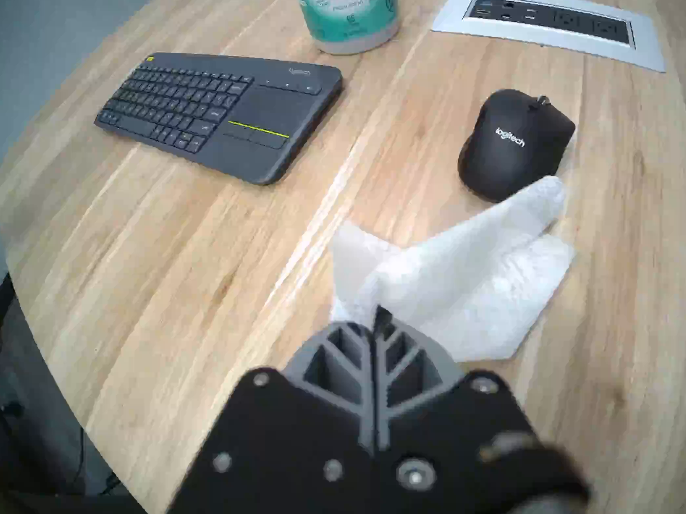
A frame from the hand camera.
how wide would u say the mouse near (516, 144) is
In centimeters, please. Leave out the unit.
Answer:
6.2
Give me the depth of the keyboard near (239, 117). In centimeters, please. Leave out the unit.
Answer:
29.4
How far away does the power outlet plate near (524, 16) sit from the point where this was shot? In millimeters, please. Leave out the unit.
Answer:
322
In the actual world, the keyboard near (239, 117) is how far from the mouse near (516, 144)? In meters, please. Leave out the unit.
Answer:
0.244
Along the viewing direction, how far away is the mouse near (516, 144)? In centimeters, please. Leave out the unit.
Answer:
19.7
